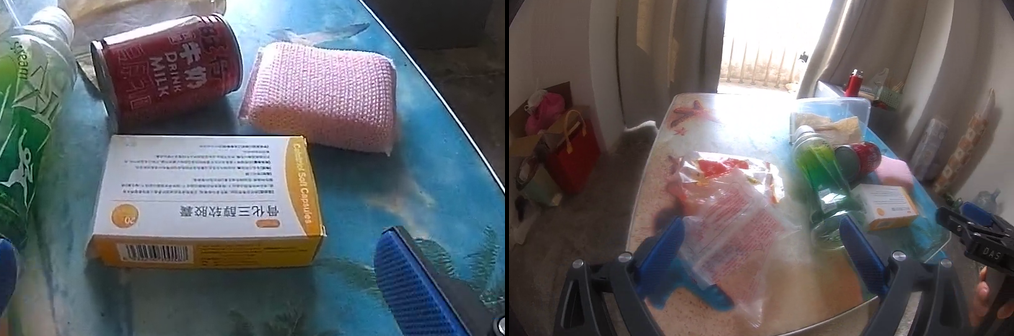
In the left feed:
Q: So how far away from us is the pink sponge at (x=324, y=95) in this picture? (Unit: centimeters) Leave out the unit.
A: 28.7
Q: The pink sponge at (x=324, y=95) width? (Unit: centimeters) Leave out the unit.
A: 10.7
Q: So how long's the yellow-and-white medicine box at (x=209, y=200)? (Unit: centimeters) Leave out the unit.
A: 11.8
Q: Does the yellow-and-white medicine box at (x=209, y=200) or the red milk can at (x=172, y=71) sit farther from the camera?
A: red milk can
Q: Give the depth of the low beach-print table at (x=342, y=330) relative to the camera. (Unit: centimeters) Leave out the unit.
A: 20.0
